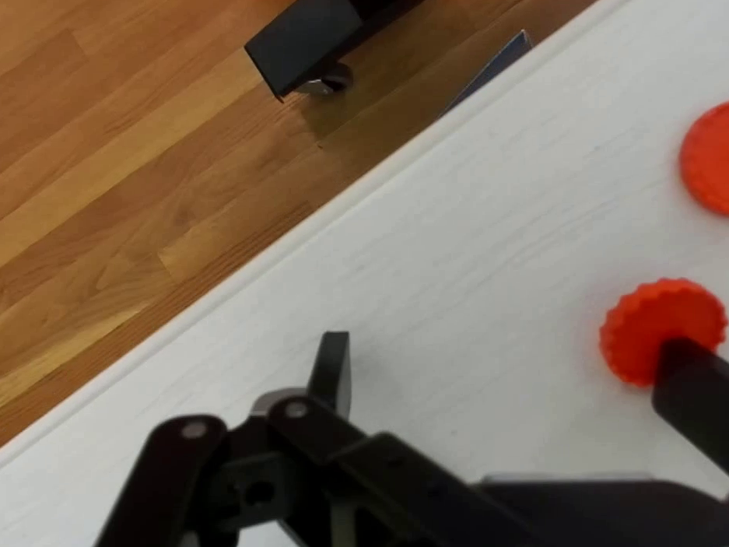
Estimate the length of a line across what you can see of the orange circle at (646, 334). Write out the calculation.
True size ~ 3.2 cm
Endpoints: (604, 358), (716, 297)
Size in the image = sqrt((716 - 604)**2 + (358 - 297)**2) = 128 px
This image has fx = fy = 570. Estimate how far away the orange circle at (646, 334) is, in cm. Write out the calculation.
Distance = focal length * true size / size in the image = 570 * 3.2 / 128 = 14.2 cm
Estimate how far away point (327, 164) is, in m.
0.80
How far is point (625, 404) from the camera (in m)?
0.16
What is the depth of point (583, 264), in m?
0.16
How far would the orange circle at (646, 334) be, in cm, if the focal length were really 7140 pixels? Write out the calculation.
Distance = focal length * true size / size in the image = 7140 * 3.2 / 128 = 178.5 cm
